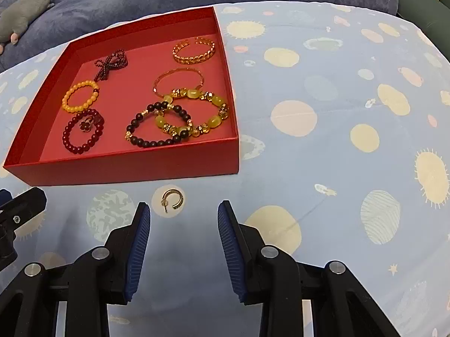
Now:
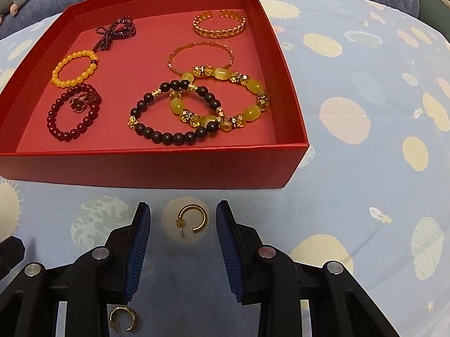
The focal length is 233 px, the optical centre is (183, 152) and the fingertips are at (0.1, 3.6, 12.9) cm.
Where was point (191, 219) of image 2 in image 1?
[172, 199]
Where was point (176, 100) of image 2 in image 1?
[159, 117]
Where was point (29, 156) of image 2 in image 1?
[51, 163]
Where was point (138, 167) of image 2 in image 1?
[134, 166]
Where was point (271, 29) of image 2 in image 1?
[225, 58]
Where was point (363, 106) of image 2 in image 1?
[312, 105]
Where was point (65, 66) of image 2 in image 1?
[72, 94]
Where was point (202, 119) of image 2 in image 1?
[177, 129]
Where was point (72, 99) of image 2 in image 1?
[80, 121]
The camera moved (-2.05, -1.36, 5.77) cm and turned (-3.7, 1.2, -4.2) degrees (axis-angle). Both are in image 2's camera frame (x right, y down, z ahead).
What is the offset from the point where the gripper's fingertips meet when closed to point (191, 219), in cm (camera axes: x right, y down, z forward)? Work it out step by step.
Same point in image 1: (172, 199)
Lens distortion: small
Without the rotation = (172, 199) rotated by (3.7, -1.2, 4.2) degrees = (164, 182)
Disparity in y = 182 - 219 = -37 px
Pixels from centre = 182 - 152 = 30 px
Depth = (focal length * move down - pixels from centre * move ahead) / disparity = (233 * (-1.36) - 30 * 5.77) / (-37) = (-316.88 - 173.1) / (-37) = -489.98 / (-37) = 13.2 cm
Right of the camera = (x - centre x) * depth / focal length = (191 - 183) * 13.2 / 233 = 0.5 cm
Down from the camera = (y - centre y) * depth / focal length = (219 - 152) * 13.2 / 233 = 3.8 cm
From the fingertips = (right, down, depth) - fingertips = (0.5, 3.8, 13.2) - (0.1, 3.6, 12.9) = (0.4, 0.2, 0.3) cm
Between the fingers? yes
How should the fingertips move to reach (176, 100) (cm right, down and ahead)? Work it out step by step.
Same point in image 1: (159, 117)
Lens distortion: small
Without the rotation = (159, 117) rotated by (3.7, -1.2, 4.2) degrees = (157, 99)
Disparity in x = 157 - 176 = -19 px
Pixels from centre = 157 - 183 = -26 px
Depth = (focal length * move right - pixels from centre * move ahead) / disparity = (233 * (-2.05) - (-26) * 5.77) / (-19) = (-477.65 - (-150.02)) / (-19) = -327.63 / (-19) = 17.2 cm
Right of the camera = (x - centre x) * depth / focal length = (176 - 183) * 17.2 / 233 = -0.5 cm
Down from the camera = (y - centre y) * depth / focal length = (100 - 152) * 17.2 / 233 = -3.8 cm
From the fingertips = (right, down, depth) - fingertips = (-0.5, -3.8, 17.2) - (0.1, 3.6, 12.9) = (-0.6, -7.4, 4.3) cm
Between the fingers? no
